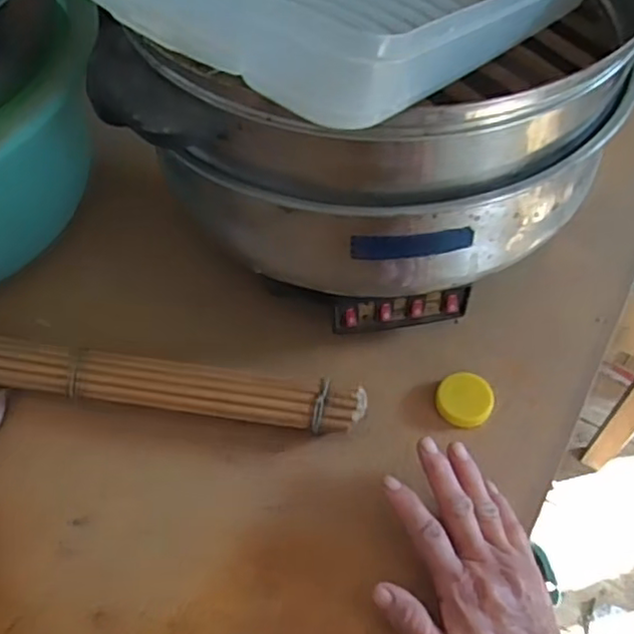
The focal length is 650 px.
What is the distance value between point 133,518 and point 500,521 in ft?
0.807

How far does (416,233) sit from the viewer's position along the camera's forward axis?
0.355 metres

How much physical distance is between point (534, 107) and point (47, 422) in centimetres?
40.0

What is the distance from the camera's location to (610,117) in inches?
14.64

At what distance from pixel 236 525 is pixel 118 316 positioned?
21.3cm

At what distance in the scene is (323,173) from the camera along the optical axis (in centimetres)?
34.1

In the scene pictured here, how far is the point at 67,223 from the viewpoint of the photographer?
0.595 meters

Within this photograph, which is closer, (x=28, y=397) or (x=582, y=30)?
(x=582, y=30)

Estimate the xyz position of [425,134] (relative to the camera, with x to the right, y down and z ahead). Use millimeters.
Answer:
(51, -85, 303)

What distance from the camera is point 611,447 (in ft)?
4.134

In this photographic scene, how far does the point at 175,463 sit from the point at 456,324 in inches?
9.59

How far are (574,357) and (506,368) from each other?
5.4 centimetres

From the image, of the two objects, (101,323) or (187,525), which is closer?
(187,525)

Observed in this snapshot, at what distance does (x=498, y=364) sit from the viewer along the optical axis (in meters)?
0.501

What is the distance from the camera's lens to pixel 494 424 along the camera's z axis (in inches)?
18.53

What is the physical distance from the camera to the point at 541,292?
1.743 ft

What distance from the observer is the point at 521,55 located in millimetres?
419

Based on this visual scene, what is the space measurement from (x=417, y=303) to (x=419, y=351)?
0.153ft

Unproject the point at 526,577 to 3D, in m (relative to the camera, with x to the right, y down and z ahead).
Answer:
(0.127, 0.158, 0.392)

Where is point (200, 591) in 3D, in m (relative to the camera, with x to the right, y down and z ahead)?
(-0.075, 0.177, 0.417)

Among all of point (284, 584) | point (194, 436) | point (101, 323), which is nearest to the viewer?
point (284, 584)

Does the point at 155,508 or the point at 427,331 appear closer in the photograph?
the point at 155,508

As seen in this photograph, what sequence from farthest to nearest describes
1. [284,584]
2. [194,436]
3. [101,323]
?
[101,323] > [194,436] > [284,584]
